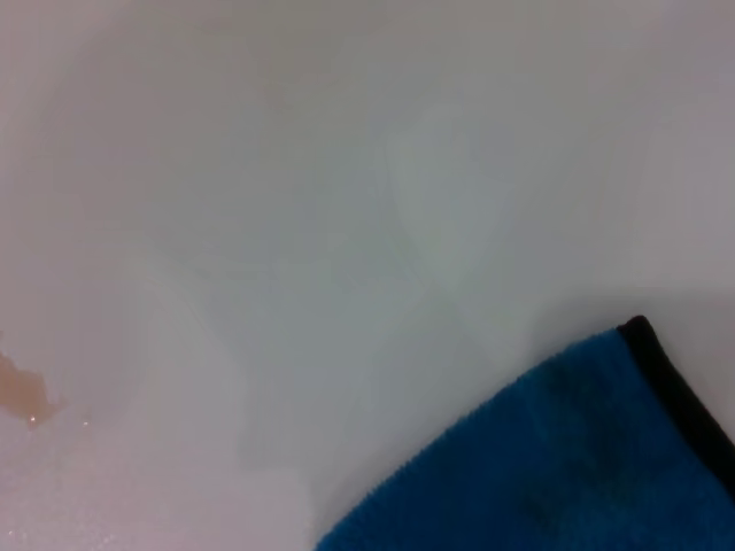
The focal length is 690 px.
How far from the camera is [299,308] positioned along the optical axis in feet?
0.756

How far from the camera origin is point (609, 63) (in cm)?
25.5

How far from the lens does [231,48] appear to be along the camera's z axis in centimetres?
25.0

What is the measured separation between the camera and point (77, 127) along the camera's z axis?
239mm

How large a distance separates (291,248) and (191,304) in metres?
0.037

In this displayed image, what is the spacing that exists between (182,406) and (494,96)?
0.151 metres

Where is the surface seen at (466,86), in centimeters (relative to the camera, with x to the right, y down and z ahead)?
(3.3, -6.8, 24.9)

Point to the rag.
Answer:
(551,460)

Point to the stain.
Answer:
(23, 392)

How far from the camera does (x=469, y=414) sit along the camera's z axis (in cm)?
23.2

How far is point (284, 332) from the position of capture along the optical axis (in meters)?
0.229

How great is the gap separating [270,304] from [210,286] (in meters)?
0.020

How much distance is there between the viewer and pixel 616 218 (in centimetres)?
24.4

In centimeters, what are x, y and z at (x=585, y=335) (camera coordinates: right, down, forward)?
(7.2, 2.0, 23.9)

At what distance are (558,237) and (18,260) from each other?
18.0 centimetres

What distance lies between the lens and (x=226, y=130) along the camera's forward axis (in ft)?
0.788
